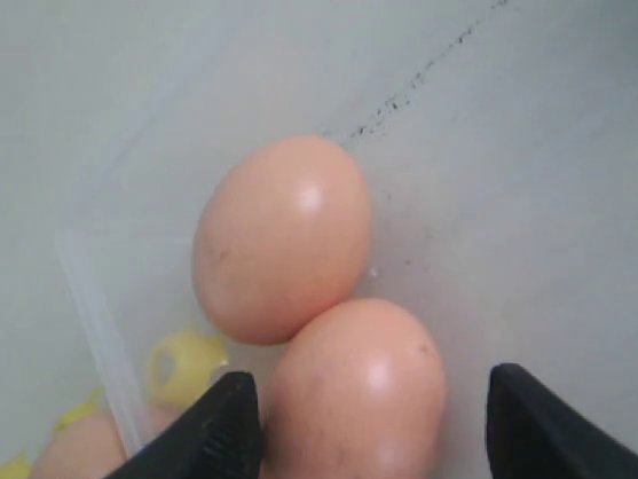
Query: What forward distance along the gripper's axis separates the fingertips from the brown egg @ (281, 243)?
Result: approx. 0.7 inches
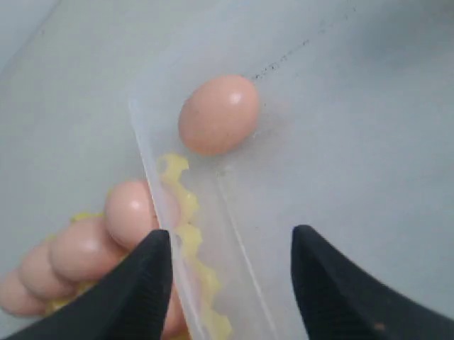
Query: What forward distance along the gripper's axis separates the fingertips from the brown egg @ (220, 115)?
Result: approx. 3.6 inches
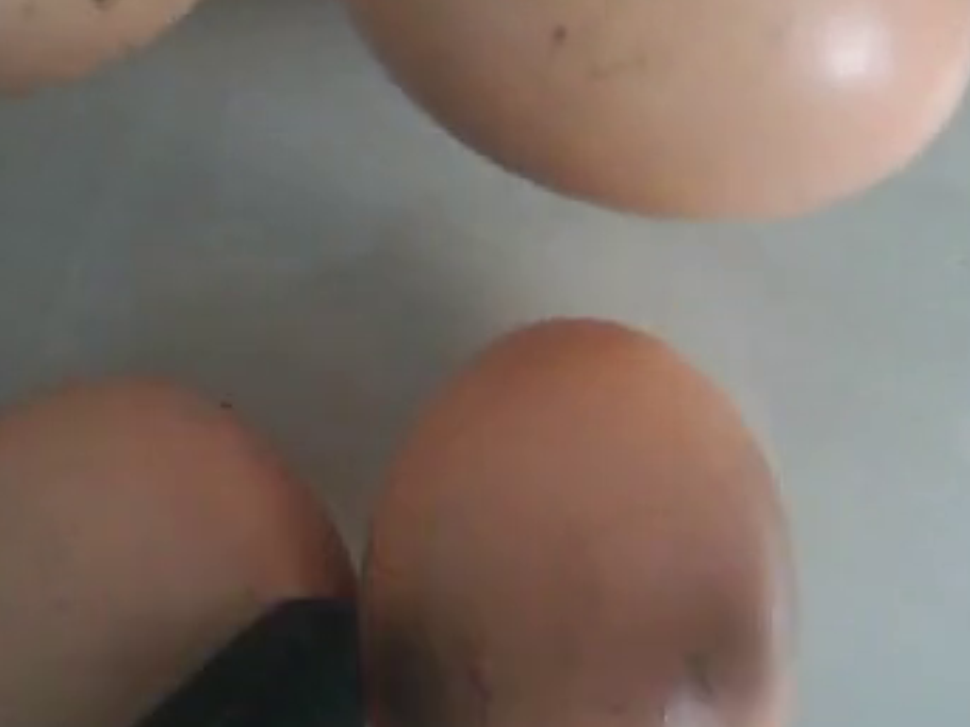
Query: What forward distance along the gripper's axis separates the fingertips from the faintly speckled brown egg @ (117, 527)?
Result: approx. 0.3 inches
